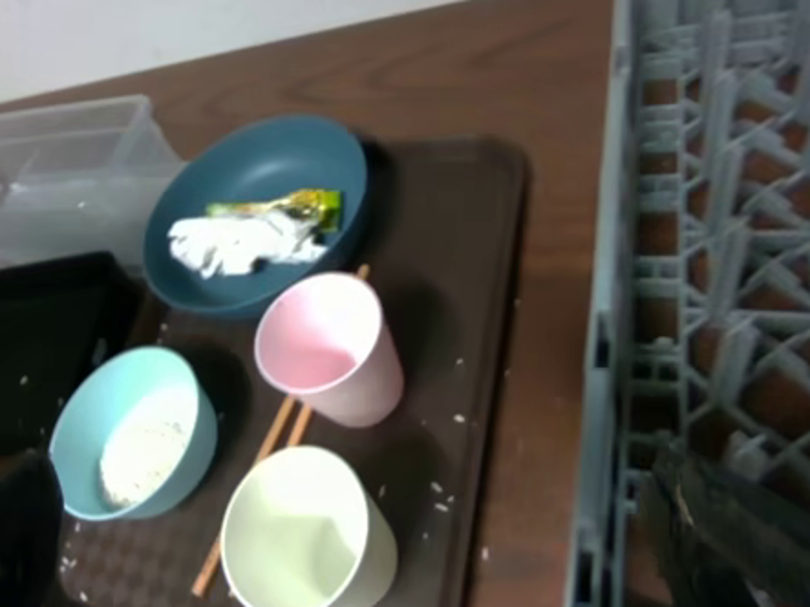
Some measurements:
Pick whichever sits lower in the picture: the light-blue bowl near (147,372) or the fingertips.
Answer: The fingertips.
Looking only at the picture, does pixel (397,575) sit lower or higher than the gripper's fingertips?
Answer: Lower.
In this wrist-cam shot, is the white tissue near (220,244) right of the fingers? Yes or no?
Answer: No.
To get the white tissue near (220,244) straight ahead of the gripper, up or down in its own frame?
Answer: Down.
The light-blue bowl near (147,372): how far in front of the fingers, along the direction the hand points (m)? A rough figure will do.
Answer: ~0.30 m.
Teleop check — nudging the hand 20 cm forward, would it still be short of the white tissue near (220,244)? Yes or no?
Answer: Yes.
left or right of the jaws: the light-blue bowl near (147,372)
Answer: Left.
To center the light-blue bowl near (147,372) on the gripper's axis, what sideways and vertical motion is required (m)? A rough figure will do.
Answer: 0.15 m to the left, 0.17 m down.
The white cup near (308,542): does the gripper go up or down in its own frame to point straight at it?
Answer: Down.
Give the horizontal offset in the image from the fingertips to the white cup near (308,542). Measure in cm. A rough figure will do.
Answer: 2 cm to the left.
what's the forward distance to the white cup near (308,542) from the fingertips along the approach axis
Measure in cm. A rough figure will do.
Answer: ~16 cm.
